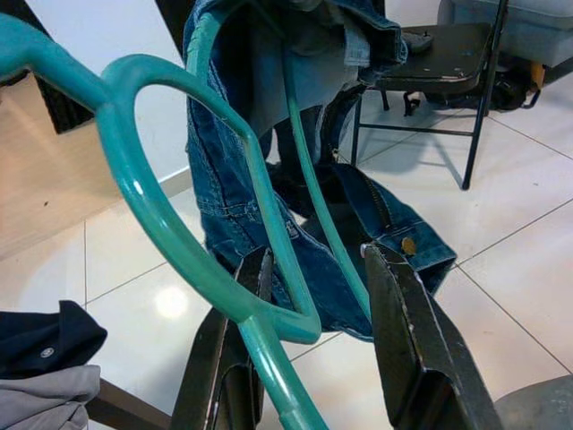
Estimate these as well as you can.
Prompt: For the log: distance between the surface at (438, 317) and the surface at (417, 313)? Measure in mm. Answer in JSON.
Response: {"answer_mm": 4}

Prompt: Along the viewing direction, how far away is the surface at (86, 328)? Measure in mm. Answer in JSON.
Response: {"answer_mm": 410}

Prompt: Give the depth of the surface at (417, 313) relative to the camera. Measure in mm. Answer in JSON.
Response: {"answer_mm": 75}

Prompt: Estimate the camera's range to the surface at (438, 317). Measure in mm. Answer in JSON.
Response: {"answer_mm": 75}

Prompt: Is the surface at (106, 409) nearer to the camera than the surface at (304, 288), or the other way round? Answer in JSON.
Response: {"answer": "surface at (304, 288)"}

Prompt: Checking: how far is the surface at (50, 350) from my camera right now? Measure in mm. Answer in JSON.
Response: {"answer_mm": 381}

